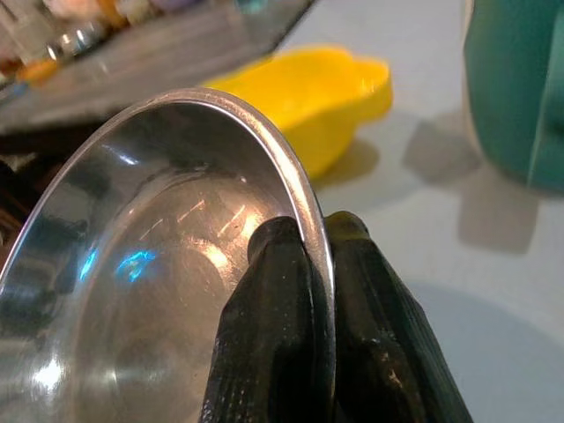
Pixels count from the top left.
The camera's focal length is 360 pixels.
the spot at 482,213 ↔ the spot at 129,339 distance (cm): 16.0
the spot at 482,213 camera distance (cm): 15.5
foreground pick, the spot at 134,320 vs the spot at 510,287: spot at 510,287
